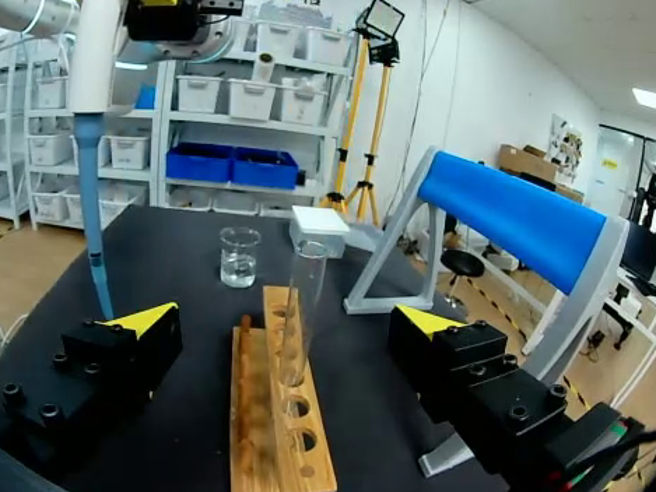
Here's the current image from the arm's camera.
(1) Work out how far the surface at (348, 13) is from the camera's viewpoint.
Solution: Relative to the camera, the surface at (348, 13) sits at a depth of 1.88 m.
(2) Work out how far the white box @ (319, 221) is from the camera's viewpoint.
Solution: Relative to the camera, the white box @ (319, 221) sits at a depth of 0.62 m.
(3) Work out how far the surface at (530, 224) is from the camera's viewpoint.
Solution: Relative to the camera, the surface at (530, 224) sits at a depth of 0.22 m.
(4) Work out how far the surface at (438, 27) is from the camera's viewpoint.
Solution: Relative to the camera, the surface at (438, 27) sits at a depth of 2.10 m.
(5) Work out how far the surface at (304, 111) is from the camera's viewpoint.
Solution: Relative to the camera, the surface at (304, 111) sits at a depth of 1.69 m.
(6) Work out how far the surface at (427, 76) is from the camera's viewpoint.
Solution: Relative to the camera, the surface at (427, 76) sits at a depth of 2.31 m.
